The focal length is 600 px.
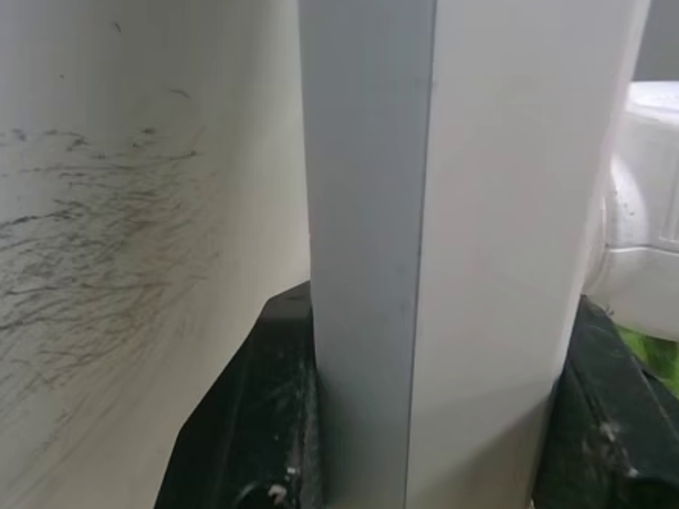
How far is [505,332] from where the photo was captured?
0.06m

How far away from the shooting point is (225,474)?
0.06 meters

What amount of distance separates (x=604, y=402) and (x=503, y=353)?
1.1 cm

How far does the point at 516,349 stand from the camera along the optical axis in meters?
0.06

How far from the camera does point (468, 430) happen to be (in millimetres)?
67

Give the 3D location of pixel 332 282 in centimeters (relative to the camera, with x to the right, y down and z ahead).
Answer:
(-0.1, 0.3, 6.2)

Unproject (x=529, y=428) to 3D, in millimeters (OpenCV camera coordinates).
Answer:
(22, 20, 68)

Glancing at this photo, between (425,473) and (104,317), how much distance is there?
0.509 ft

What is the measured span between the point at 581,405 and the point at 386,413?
0.067 ft

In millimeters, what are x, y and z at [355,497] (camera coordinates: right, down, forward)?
(2, 30, 75)

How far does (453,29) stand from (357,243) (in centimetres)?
2.2

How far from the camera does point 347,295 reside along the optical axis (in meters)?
0.06

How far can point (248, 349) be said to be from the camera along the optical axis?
0.07 m

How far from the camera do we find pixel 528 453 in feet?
0.23

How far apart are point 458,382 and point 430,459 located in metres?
0.01

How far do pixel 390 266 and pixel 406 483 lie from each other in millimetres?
28

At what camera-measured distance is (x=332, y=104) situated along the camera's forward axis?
0.183 feet

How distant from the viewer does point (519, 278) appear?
0.06 m
